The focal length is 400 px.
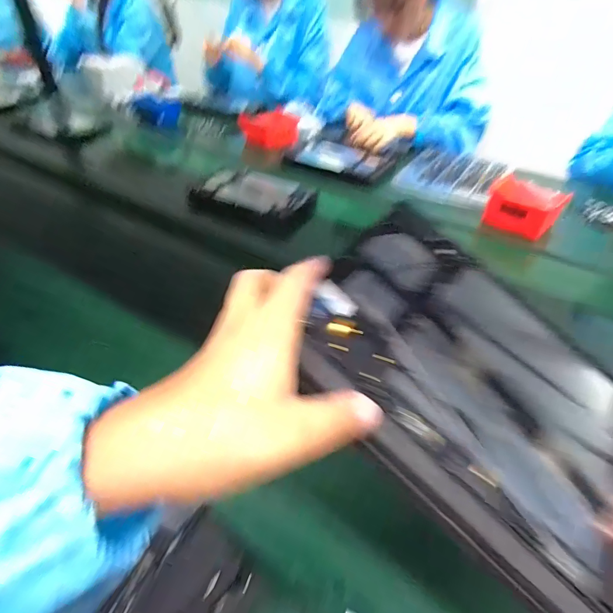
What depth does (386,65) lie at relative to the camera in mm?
1121

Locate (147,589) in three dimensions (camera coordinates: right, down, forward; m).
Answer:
(-0.094, 0.169, 0.236)

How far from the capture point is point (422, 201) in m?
0.88

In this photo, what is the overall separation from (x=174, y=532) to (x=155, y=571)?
0.074 feet

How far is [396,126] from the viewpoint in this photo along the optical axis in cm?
103.3

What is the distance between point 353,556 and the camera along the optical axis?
1.104 feet

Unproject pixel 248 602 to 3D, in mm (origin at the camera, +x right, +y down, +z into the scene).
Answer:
(-46, 232, 310)

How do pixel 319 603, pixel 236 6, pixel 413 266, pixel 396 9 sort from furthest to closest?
pixel 236 6 > pixel 396 9 > pixel 319 603 > pixel 413 266

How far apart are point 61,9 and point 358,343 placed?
2049 millimetres

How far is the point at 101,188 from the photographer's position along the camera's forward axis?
5.068ft

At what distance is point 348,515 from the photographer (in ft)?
1.13

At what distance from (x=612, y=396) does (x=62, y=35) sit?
6.837 feet

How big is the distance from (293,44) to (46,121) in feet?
2.73

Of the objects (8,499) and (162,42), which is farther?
(162,42)

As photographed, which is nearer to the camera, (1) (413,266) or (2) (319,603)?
(1) (413,266)

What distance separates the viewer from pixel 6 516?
0.391 feet

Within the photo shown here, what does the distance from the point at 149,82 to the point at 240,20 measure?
0.38 metres

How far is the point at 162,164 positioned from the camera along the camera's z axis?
164.6 cm

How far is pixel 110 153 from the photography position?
1491 millimetres

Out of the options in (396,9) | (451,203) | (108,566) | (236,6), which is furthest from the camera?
(236,6)

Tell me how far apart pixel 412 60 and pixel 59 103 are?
1.12 meters

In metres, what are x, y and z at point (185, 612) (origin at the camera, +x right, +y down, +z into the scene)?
(-0.075, 0.190, 0.245)
